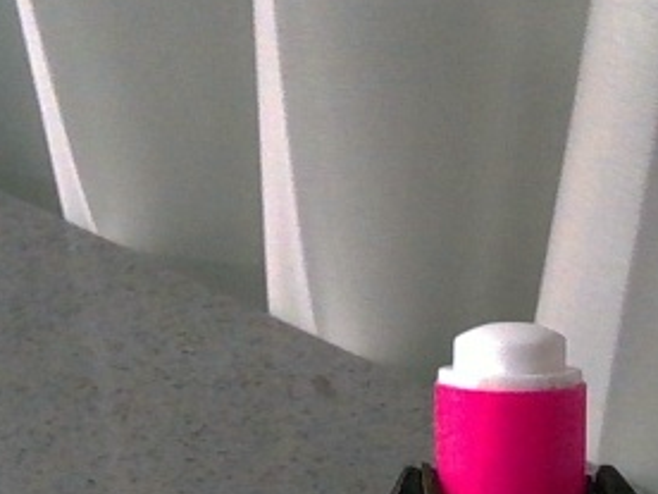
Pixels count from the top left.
[request] Find the depth of pixel (x=3, y=466). Give it in meters. Number only.
[reply] 0.394
[request] Find the depth of pixel (x=551, y=392). Give it in meters. Number only.
[reply] 0.085
[request] Find the depth of pixel (x=113, y=56). Give it in meters. Number only.
[reply] 0.459
[request] Find the depth of pixel (x=87, y=208). Give it in meters. Number only.
[reply] 0.520
[request] Find the depth of pixel (x=537, y=468). Give it in meters. Number only.
[reply] 0.085
